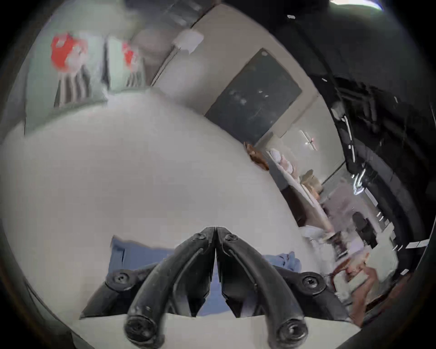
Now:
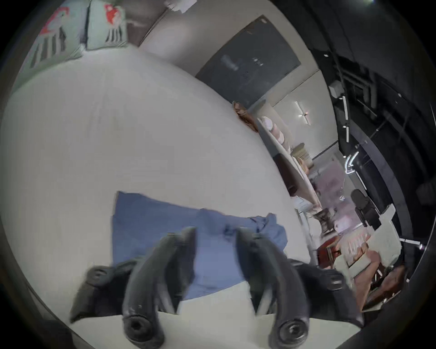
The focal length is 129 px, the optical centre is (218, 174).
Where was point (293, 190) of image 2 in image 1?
[302, 221]
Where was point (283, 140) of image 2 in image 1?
[291, 170]
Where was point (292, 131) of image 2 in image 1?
[300, 159]
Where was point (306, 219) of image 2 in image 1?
[318, 245]
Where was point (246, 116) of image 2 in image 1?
[258, 156]
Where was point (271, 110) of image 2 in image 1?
[278, 142]
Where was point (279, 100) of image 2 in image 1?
[286, 131]
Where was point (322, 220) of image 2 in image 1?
[335, 244]
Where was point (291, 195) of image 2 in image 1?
[300, 226]
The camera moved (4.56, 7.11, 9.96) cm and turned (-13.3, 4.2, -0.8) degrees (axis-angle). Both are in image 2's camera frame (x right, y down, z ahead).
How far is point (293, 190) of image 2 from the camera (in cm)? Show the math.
In image 1: (302, 221)
Lens distortion: too large to triangulate
Depth ≈ 164.0 cm
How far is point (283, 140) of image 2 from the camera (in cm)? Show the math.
In image 1: (291, 170)
Lens distortion: too large to triangulate
Depth ≈ 304.6 cm
